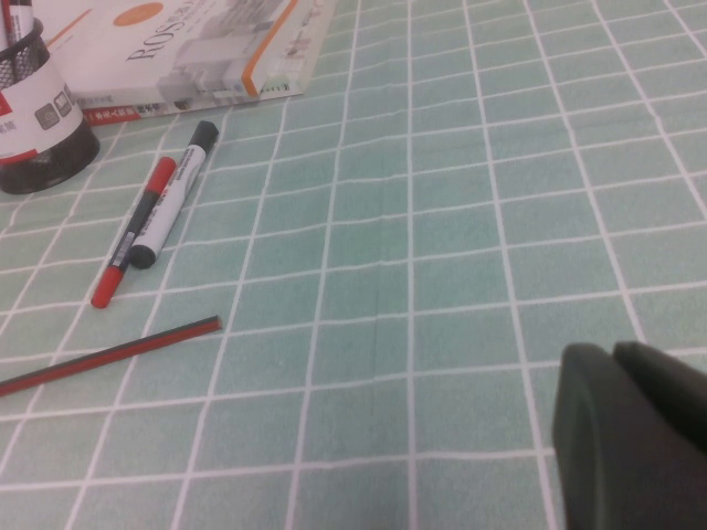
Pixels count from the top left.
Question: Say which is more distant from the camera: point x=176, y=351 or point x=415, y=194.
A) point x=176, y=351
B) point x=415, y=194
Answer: B)

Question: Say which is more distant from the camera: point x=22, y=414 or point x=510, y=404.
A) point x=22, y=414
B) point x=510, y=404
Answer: A)

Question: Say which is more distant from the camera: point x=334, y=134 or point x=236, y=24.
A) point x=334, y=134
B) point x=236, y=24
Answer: B)

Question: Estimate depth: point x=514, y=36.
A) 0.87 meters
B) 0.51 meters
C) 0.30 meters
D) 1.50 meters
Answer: B)

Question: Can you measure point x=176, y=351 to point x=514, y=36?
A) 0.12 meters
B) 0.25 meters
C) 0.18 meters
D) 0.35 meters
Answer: D)

